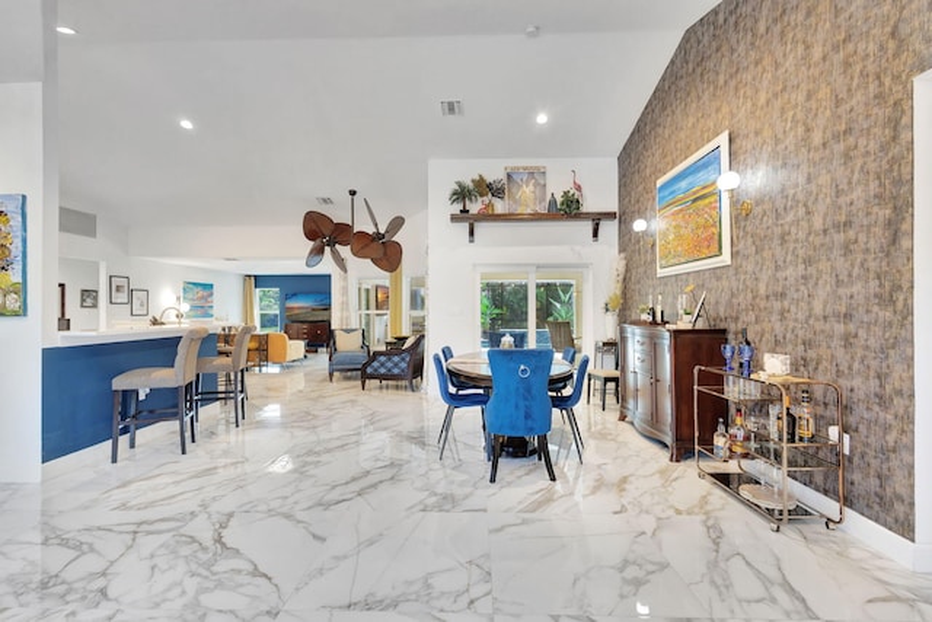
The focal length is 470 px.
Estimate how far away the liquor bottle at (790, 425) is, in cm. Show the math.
Edge pixels: (789, 408), (791, 443)
Actual size ≈ 20.8 cm
Apparent size = √((791 - 789)² + (443 - 408)²) = 35 px
Distance = focal length · actual size / apparent size = 470 · 20.8 / 35 = 279.3 cm
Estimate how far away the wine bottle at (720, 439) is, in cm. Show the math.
Edge pixels: (720, 418), (721, 460)
Actual size ≈ 29.8 cm
Apparent size = √((721 - 720)² + (460 - 418)²) = 42 px
Distance = focal length · actual size / apparent size = 470 · 29.8 / 42 = 333.5 cm
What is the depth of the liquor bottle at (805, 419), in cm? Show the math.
Edge pixels: (806, 388), (805, 442)
Actual size ≈ 30.1 cm
Apparent size = √((806 - 805)² + (442 - 388)²) = 54 px
Distance = focal length · actual size / apparent size = 470 · 30.1 / 54 = 262.0 cm
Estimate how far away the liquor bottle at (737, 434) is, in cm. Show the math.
Edge pixels: (736, 407), (739, 455)
Actual size ≈ 31.7 cm
Apparent size = √((739 - 736)² + (455 - 407)²) = 48 px
Distance = focal length · actual size / apparent size = 470 · 31.7 / 48 = 310.4 cm
